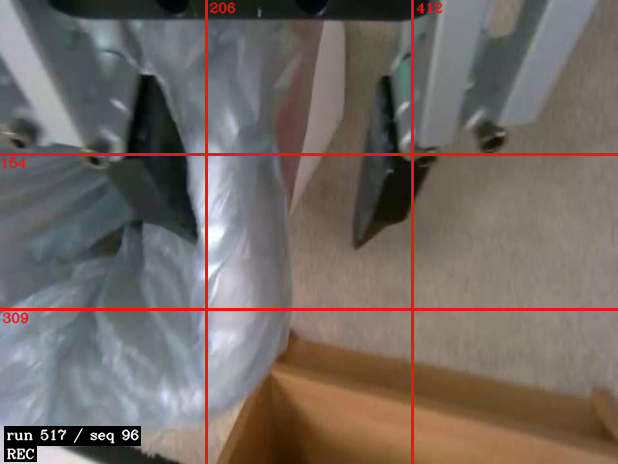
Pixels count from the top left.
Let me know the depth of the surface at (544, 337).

34.2 cm

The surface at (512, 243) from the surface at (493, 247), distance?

1.8 cm

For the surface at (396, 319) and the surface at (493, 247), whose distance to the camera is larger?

the surface at (396, 319)

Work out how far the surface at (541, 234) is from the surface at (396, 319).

16.9 cm

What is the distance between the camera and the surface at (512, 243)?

32.3 cm

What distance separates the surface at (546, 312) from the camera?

33.3 cm

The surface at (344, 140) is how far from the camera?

35.0 cm

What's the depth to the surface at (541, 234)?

31.1 cm

